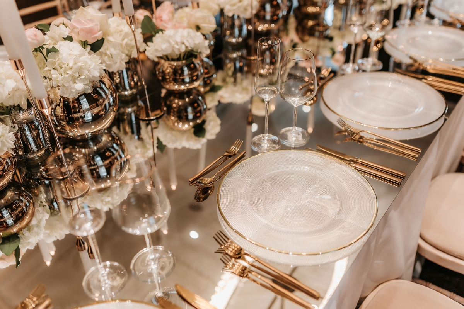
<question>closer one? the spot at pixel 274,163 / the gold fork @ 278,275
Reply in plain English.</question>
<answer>The nearer to the camera, of the spot at pixel 274,163 and the gold fork @ 278,275, is the gold fork @ 278,275.</answer>
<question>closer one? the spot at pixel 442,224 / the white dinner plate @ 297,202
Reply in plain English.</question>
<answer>The nearer to the camera, of the spot at pixel 442,224 and the white dinner plate @ 297,202, is the white dinner plate @ 297,202.</answer>
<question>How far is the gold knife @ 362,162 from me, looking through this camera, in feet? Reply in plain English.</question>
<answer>From where the picture was taken, the gold knife @ 362,162 is about 4.0 feet away.</answer>
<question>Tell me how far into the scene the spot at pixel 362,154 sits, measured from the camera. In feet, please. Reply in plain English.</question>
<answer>The camera is separated from the spot at pixel 362,154 by 4.1 feet.</answer>
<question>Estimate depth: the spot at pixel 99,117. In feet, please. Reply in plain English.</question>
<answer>The spot at pixel 99,117 has a depth from the camera of 3.9 feet.</answer>
